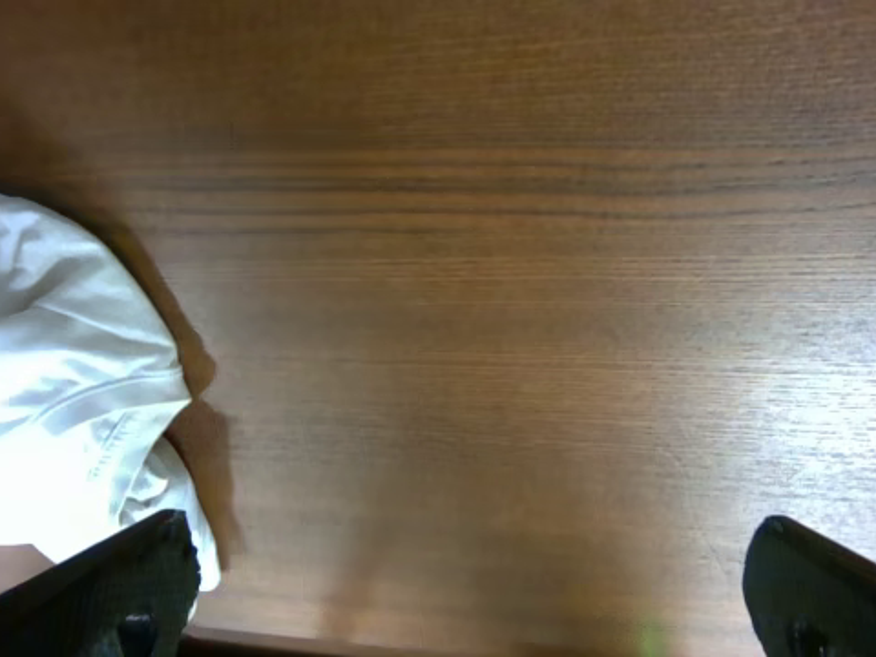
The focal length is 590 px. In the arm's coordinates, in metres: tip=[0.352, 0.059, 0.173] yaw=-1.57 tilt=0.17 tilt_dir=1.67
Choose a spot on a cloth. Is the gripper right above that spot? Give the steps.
Cloth: pixel (41, 393)
Going straight down, the gripper lands at: (543, 228)
Gap right in the image ≈ -0.249 m
Gap up in the image ≈ -0.089 m
Image right, in the arm's axes = (cos(yaw), sin(yaw)) = (cos(-1.57), sin(-1.57)) = (0.001, -1.000)
Image up, in the arm's axes = (-sin(yaw), cos(yaw)) = (1.000, 0.001)
Move = gap right · image right + gap up · image up = -0.249 · (0.001, -1.000) + (-0.089) · (1.000, 0.001) = (-0.089, 0.249) m
Goal = tip + move = (0.352, 0.059) + (-0.089, 0.249) = (0.263, 0.308) m
Distance to move = √((-0.089)² + 0.249²) = 0.264 m
Lined up (within 0.02 m)? 0.264 ≥ 0.02, so no
